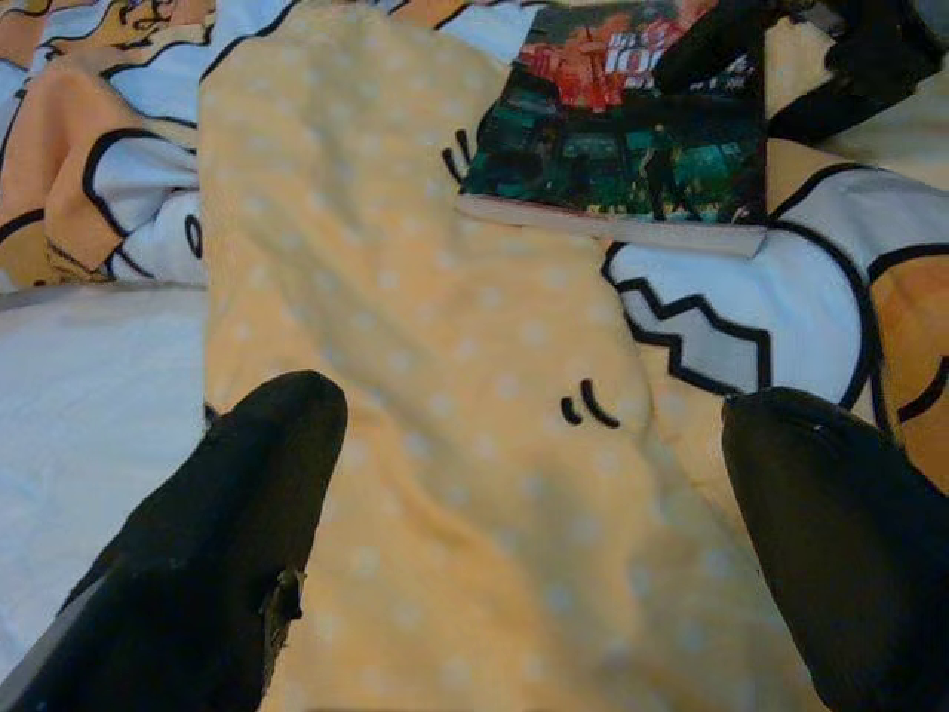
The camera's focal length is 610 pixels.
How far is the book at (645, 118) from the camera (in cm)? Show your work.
Real size ≈ 13.6 cm
Edges: (496, 101), (766, 132)
Apparent size = √((766 - 496)² + (132 - 101)²) = 272 px
Distance from the camera = focal length · real size / apparent size = 610 · 13.6 / 272 = 30.5 cm
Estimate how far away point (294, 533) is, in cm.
8.0
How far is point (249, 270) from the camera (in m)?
0.281
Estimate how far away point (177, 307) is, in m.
0.352
